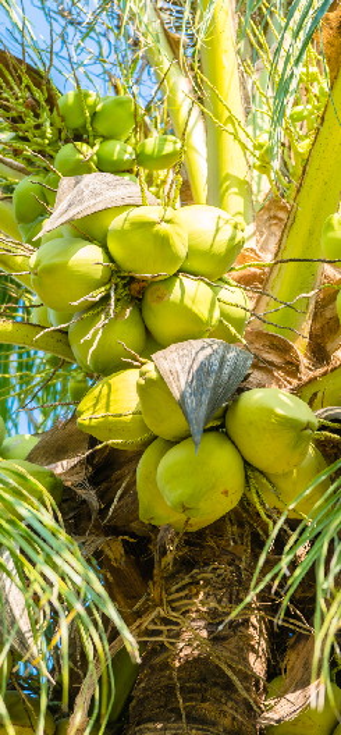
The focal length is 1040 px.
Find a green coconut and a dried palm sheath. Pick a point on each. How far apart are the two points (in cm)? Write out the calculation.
Green coconut: at (270, 429), depth: about 245.6 cm
Dried palm sheath: at (92, 198), depth: about 269.4 cm
Difference across the image: about 72.9 cm
Depth difference = 269.4 - 245.6 = 23.8 cm
Total distance = sqrt(difference across the image^2 + depth difference^2) = sqrt(72.9^2 + 23.8^2) = 76.7 cm
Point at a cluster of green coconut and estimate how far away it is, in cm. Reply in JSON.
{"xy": [219, 455], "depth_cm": 247.2}
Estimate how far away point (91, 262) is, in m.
2.663
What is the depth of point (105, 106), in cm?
322.3
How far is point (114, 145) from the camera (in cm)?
313.6
